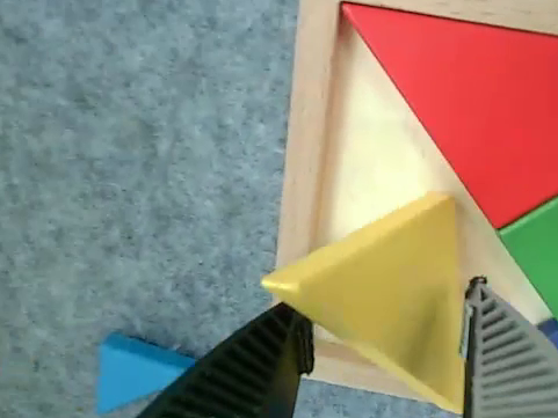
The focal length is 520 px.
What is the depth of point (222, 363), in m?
0.10
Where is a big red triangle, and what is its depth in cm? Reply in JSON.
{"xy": [527, 111], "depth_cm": 12.8}
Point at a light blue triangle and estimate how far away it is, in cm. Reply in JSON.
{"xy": [136, 367], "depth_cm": 17.8}
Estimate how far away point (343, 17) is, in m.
0.13
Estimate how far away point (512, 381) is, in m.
0.09
